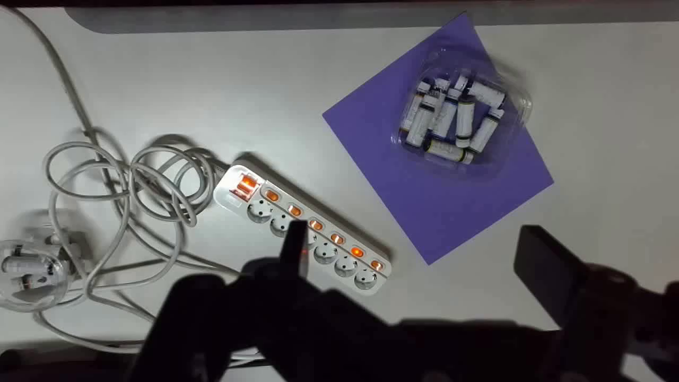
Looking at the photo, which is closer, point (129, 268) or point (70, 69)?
point (70, 69)

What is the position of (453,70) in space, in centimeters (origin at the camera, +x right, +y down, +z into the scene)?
(16.6, -18.2, 57.8)

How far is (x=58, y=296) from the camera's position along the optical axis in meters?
0.612

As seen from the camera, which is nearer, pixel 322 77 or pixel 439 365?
pixel 439 365

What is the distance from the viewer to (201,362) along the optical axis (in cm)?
8.1

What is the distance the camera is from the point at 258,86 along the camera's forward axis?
574 millimetres

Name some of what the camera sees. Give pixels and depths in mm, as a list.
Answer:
- purple sheet (382, 175): 636 mm

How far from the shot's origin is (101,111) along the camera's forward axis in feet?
1.847

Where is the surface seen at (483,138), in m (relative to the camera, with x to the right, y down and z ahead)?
(0.220, -0.084, 0.603)

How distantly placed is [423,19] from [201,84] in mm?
335

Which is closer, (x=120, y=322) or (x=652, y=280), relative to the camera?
(x=120, y=322)

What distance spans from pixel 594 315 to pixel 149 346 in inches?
3.99

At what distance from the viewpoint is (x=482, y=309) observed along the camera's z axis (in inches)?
29.29

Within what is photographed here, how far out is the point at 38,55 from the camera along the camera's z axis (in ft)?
1.742

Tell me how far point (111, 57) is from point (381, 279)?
52.5 cm

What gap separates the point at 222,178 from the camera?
575mm

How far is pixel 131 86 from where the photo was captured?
55.7 centimetres

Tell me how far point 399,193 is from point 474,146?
0.459 ft
